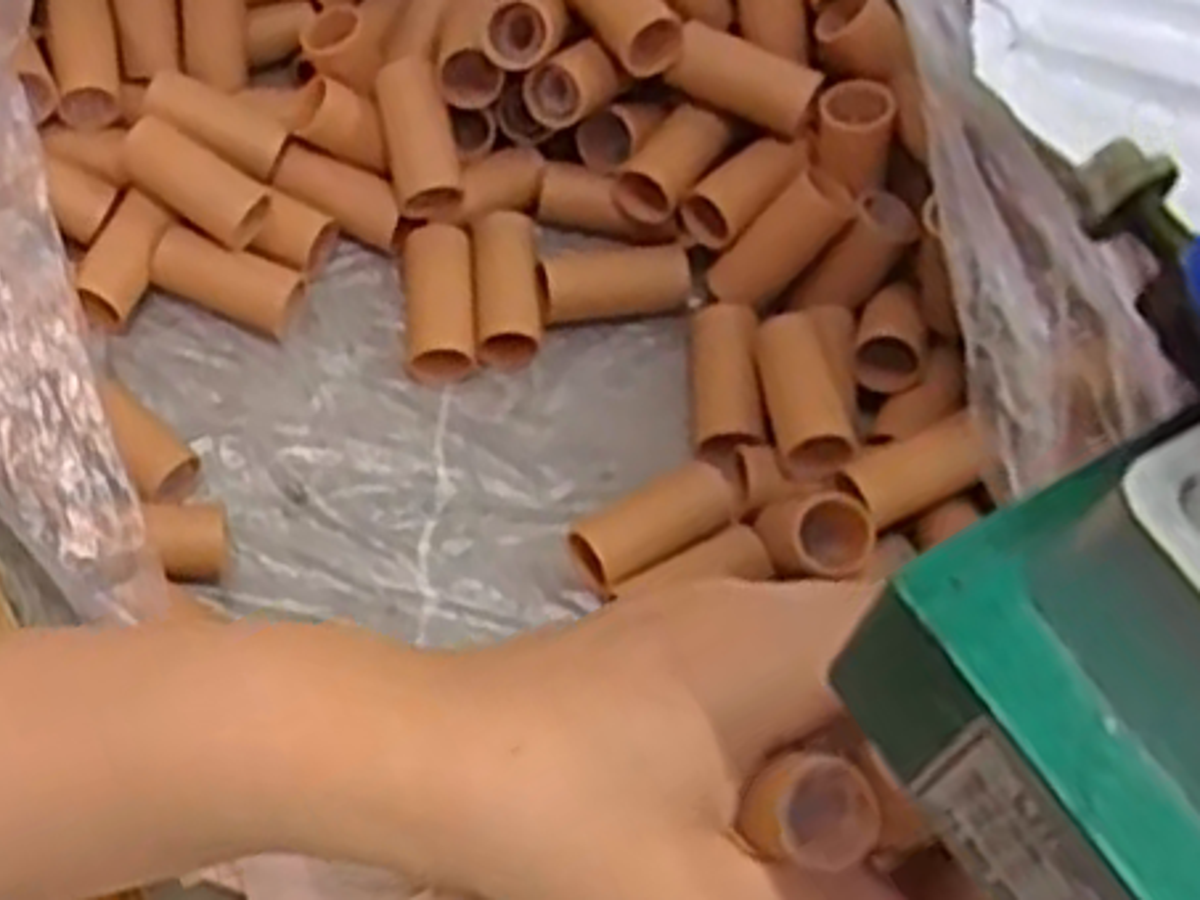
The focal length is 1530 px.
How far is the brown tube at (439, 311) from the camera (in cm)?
47.2
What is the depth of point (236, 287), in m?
0.463
